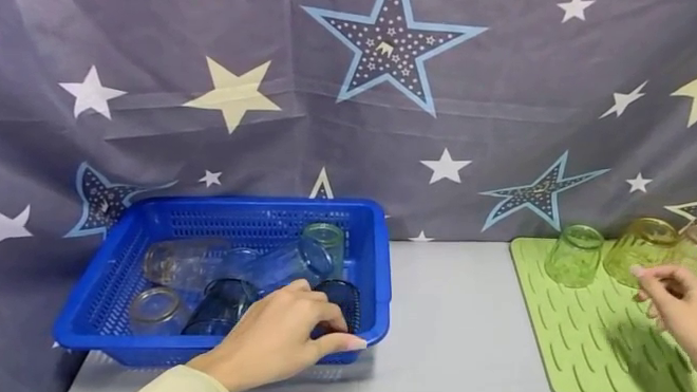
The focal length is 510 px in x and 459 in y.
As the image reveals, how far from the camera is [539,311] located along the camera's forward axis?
26.97 inches

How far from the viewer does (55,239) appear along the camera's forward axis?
0.583m

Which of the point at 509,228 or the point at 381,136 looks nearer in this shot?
the point at 381,136

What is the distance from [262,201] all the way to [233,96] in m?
0.189

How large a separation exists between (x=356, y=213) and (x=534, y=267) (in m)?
0.284

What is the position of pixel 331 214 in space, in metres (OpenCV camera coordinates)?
(-0.024, 0.029, 0.743)

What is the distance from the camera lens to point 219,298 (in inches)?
25.56

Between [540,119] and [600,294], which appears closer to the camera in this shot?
[540,119]

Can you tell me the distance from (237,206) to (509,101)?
406mm

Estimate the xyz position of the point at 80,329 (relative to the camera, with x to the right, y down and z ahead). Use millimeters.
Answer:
(-288, 160, 580)

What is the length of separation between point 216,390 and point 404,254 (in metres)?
0.431

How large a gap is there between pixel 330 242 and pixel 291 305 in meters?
0.231

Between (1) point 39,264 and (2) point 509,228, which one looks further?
(2) point 509,228

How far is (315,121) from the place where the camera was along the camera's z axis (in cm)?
67.0

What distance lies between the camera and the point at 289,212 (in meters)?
0.751

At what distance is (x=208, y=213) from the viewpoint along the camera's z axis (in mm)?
754

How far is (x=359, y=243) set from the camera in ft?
2.448

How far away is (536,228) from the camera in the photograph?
796 millimetres

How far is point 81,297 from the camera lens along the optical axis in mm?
583

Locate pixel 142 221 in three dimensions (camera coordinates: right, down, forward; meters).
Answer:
(-0.281, 0.038, 0.731)

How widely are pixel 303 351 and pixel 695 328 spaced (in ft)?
1.290

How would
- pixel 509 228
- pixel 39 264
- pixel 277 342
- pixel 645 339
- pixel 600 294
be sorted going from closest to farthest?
pixel 277 342 → pixel 39 264 → pixel 645 339 → pixel 600 294 → pixel 509 228

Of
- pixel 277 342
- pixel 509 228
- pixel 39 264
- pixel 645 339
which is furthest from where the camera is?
pixel 509 228
